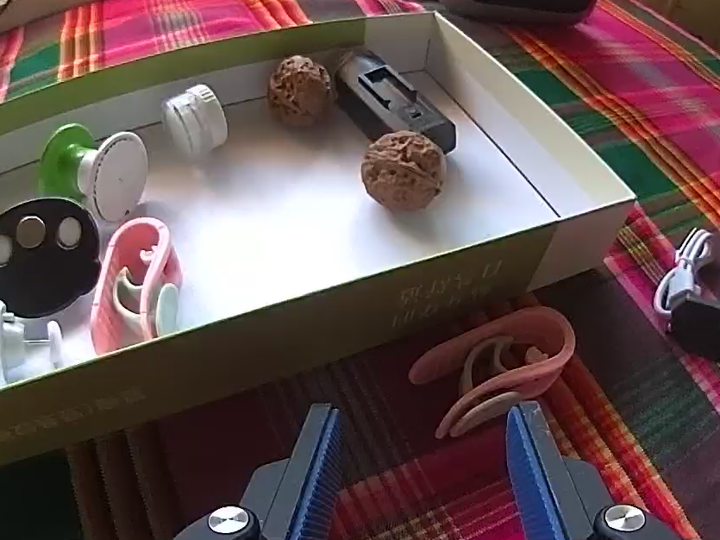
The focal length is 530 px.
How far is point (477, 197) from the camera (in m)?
0.205
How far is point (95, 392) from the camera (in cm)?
11.3
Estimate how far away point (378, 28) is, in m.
0.232
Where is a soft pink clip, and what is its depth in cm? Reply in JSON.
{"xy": [544, 332], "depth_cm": 15.4}
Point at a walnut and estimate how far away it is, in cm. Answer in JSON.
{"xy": [401, 168], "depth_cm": 17.8}
